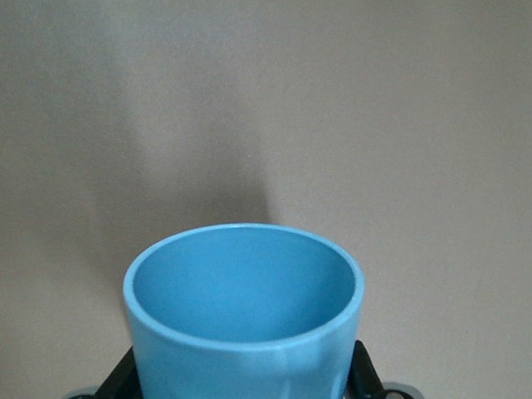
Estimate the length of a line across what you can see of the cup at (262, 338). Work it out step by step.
Real span ≈ 6.9 cm
Edges: (132, 338), (355, 338)
Span in pixels = 355 − 132 = 223 px
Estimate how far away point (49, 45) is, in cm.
17.2
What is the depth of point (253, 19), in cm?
18.8
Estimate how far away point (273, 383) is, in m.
0.108
